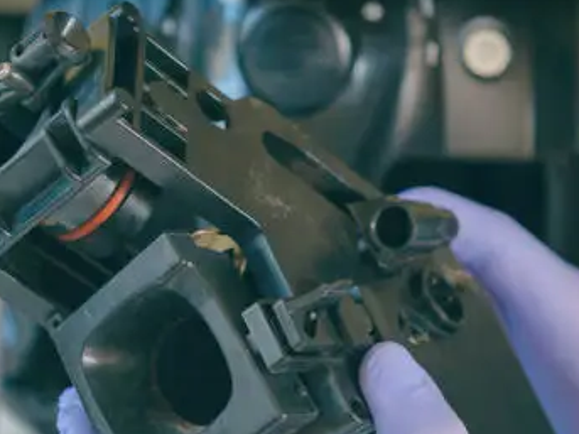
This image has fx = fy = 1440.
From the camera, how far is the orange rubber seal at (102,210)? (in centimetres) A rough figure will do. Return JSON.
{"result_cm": 46}
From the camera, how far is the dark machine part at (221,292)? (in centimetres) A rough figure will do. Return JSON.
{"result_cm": 45}
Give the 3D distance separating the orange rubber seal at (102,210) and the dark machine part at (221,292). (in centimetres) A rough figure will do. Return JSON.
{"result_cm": 5}
